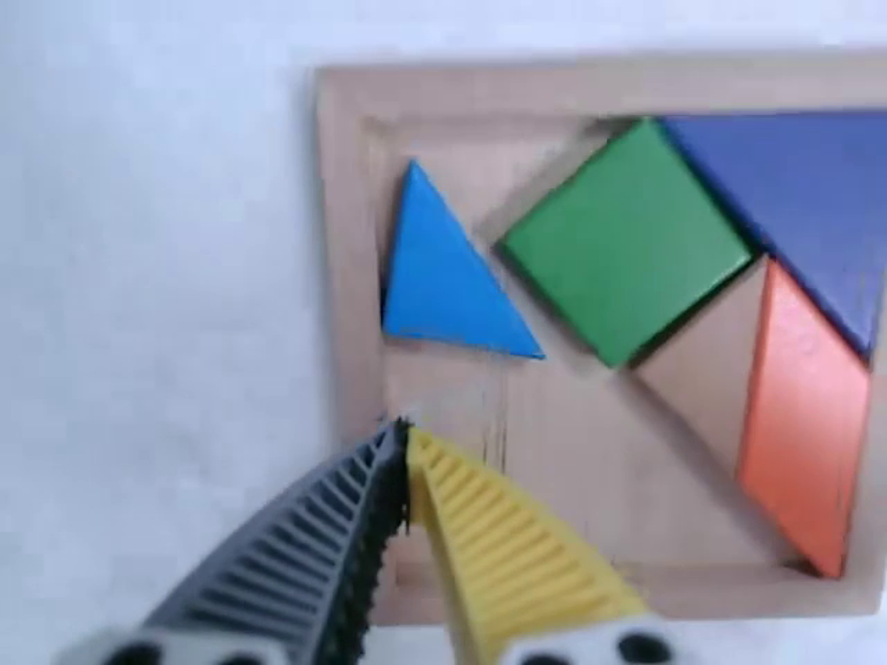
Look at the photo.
<question>i need the depth for the light blue triangle at column 441, row 279
No need to be exact.</question>
<answer>13 cm</answer>
<question>How far does the green square at column 625, row 237 sit from the orange parallelogram at column 800, row 416? No need to be exact.</question>
<answer>5 cm</answer>
<question>What's the grasp width for the green square at column 625, row 237? No need to be exact.</question>
<answer>4 cm</answer>
<question>how far is the light blue triangle at column 441, row 279 from the dark blue triangle at column 804, row 193 in real life
No need to be exact.</question>
<answer>7 cm</answer>
